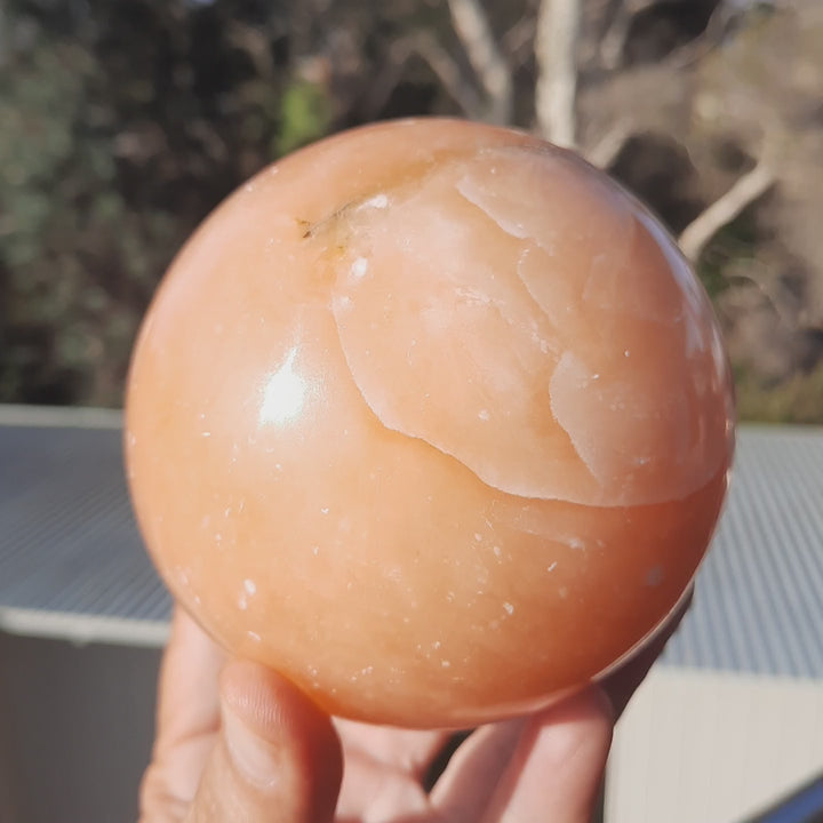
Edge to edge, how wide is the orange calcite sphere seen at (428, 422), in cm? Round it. 9
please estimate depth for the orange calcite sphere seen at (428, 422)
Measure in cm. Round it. 20
